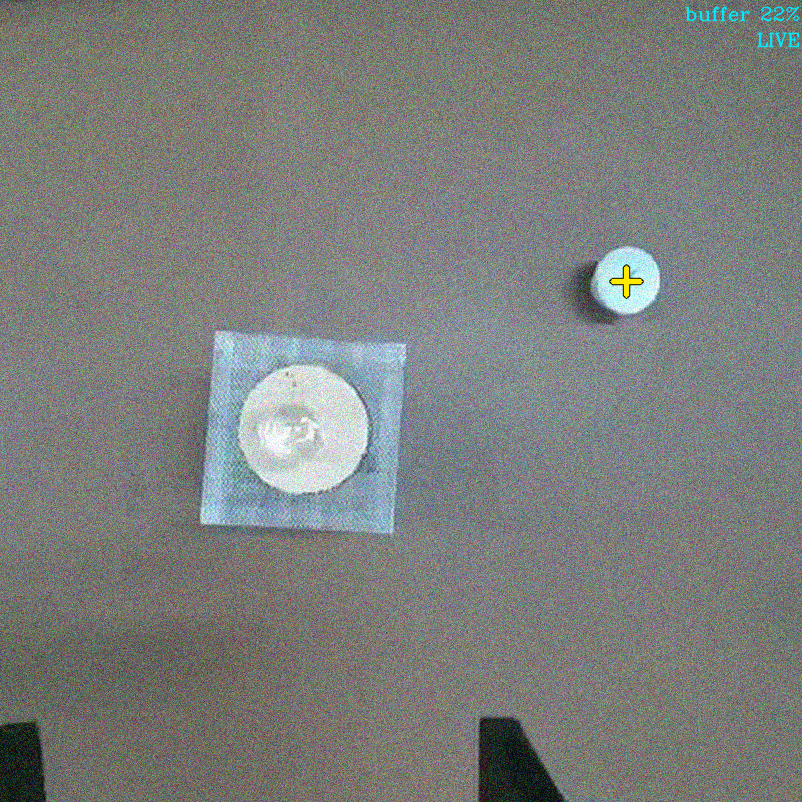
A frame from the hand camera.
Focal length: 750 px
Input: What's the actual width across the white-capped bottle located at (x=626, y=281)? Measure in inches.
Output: 2.1 in.
